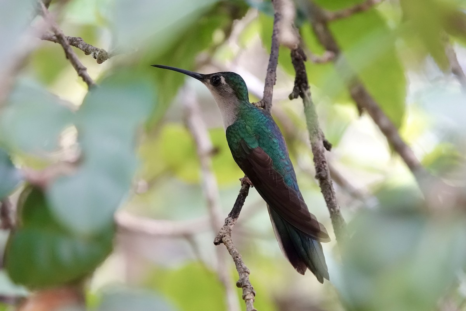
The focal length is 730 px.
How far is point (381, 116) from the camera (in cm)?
34.9
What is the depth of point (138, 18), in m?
0.22
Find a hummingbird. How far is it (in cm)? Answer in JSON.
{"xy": [267, 169], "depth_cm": 31.3}
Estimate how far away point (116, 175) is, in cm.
24.2
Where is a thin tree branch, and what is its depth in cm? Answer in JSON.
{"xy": [317, 144], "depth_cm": 29.4}
